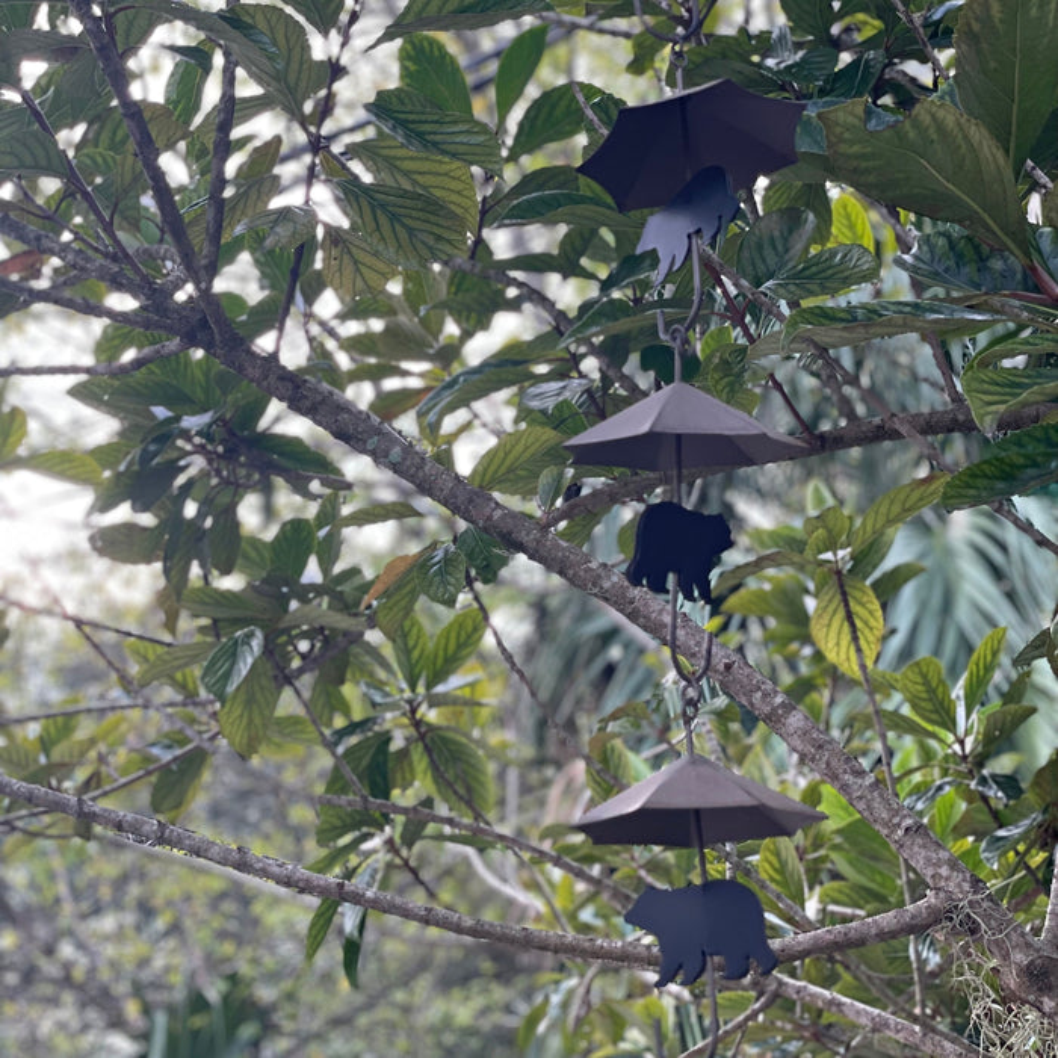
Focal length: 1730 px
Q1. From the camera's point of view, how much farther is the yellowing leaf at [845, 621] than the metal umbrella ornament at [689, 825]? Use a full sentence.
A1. The camera's distance to the yellowing leaf at [845, 621] is greater than its distance to the metal umbrella ornament at [689, 825] by 35.9 cm.

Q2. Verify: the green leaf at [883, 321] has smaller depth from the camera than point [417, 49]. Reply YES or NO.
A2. YES

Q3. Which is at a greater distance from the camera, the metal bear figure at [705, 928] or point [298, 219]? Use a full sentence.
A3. From the camera's viewpoint, the farther of the metal bear figure at [705, 928] and point [298, 219] is point [298, 219].

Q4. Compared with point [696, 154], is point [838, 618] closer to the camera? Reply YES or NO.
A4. NO

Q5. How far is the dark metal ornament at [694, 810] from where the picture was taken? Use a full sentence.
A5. The camera sees the dark metal ornament at [694, 810] at a depth of 78.0 cm.

